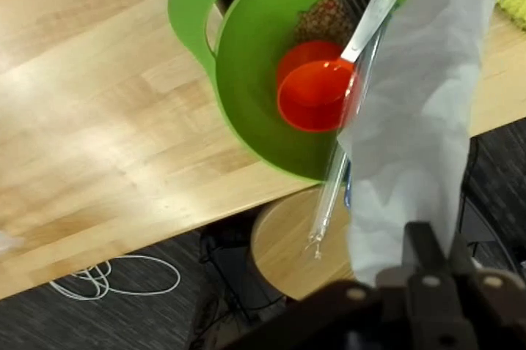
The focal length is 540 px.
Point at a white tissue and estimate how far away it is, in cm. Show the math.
Position in the image: (406, 137)
Edge pixels: (364, 100), (469, 118)
Size in the image = sqrt((469 - 364)^2 + (118 - 100)^2) = 107 px
Actual size ≈ 3.4 cm
Depth = focal length * actual size / size in the image = 540 * 3.4 / 107 = 17.2 cm
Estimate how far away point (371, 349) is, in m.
0.123
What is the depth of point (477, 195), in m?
1.797
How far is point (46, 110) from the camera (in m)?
0.524
